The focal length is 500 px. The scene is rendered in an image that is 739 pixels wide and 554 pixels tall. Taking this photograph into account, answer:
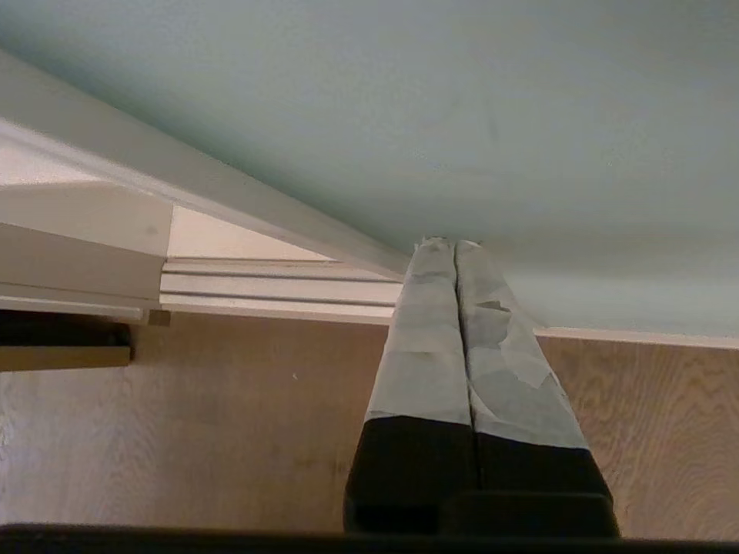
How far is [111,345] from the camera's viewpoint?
1079 mm

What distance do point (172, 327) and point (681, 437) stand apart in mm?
991

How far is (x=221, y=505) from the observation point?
3.235 feet

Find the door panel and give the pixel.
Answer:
(603, 115)

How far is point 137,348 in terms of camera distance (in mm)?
1129

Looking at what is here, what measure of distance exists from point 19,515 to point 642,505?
4.361ft

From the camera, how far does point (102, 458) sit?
1123mm

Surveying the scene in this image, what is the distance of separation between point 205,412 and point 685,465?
880 mm

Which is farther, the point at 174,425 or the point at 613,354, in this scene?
the point at 174,425

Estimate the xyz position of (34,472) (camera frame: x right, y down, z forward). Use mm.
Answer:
(-780, 457, 1199)

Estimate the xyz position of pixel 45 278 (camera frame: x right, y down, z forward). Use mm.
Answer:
(-510, 2, 811)

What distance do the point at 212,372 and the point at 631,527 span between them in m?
0.813

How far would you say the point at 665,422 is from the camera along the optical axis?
740mm

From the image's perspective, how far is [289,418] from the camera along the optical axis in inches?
37.67

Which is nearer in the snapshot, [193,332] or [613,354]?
[613,354]

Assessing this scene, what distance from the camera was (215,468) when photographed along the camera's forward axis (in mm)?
1004

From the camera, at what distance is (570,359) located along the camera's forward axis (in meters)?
0.794
